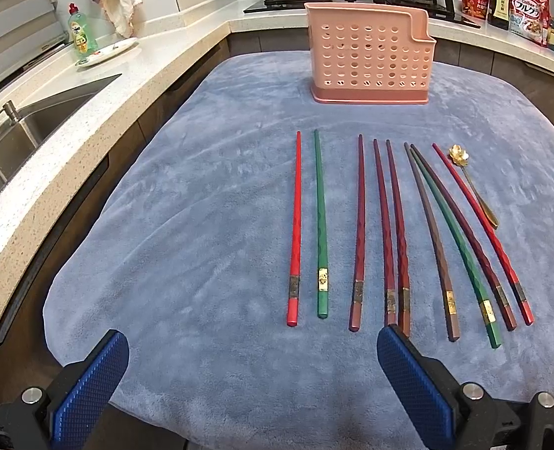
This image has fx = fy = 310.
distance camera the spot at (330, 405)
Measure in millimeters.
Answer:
173 millimeters.
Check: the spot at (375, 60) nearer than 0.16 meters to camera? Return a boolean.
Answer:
False
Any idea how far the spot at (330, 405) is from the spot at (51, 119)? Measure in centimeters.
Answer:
80.0 centimeters.
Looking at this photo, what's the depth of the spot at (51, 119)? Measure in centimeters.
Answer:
56.5 centimeters.
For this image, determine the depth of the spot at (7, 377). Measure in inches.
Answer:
7.6 inches.
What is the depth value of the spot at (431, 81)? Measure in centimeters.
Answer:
47.6 centimeters.
